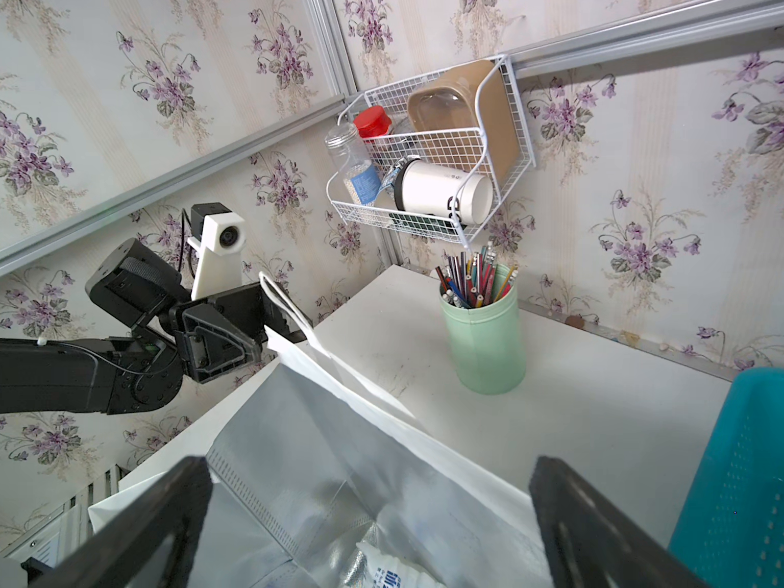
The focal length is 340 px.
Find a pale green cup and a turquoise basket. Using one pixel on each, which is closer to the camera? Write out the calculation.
Pale green cup: pixel (485, 334), depth ≈ 45.4 cm
Turquoise basket: pixel (764, 522), depth ≈ 31.5 cm
Comparison: 31.5 < 45.4
Answer: turquoise basket
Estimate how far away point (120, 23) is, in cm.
51.6
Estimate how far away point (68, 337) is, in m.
0.569
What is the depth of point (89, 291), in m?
0.327
